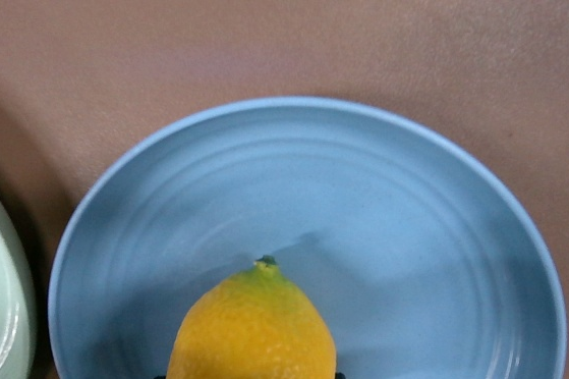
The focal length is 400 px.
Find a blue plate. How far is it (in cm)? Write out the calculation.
Pixel: (405, 255)
Edges: (59, 248), (563, 301)
Size in the image = sqrt((563 - 59)^2 + (301 - 248)^2) = 507 px
True size ≈ 17.6 cm
Distance from the camera = focal length * true size / size in the image = 400 * 17.6 / 507 = 13.9 cm
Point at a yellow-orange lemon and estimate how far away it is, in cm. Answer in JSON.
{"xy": [249, 377], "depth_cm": 11.6}
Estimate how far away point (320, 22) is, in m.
0.134
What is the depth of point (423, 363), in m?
0.158
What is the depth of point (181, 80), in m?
0.145
